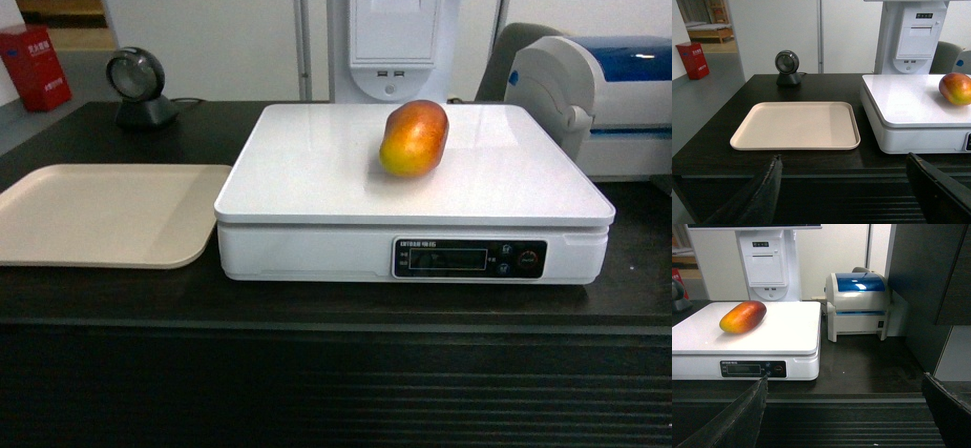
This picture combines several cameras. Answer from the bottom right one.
**Question:** Give the depth of the spot at pixel <684, 400> relative to the camera. Reply in plain English.
**Answer:** The distance from the camera to the spot at pixel <684, 400> is 38.2 cm.

**Question:** The mango at <742, 317> is how far from the camera? Reply in plain English.
**Answer:** From the look of it, the mango at <742, 317> is 39.4 cm from the camera.

**Question:** Could you estimate how far the spot at pixel <863, 429> is from the camera? Reply in plain English.
**Answer:** The camera sees the spot at pixel <863, 429> at a depth of 43.2 cm.

**Question:** I'm wondering how far the spot at pixel <684, 400> is from the mango at <742, 317>. Reply in plain English.
**Answer:** Taking depth into account, the mango at <742, 317> and the spot at pixel <684, 400> are 20.4 cm apart.

**Question:** Answer this for the image: the spot at pixel <961, 278> closer to the camera than the spot at pixel <772, 418>?
**Answer:** yes

**Question:** the depth at the spot at pixel <933, 361>? Reply in plain English.
**Answer:** The distance from the camera to the spot at pixel <933, 361> is 39.8 cm.

**Question:** Is it the case that the spot at pixel <780, 296> lies farther from the camera than the spot at pixel <791, 409>?
**Answer:** yes

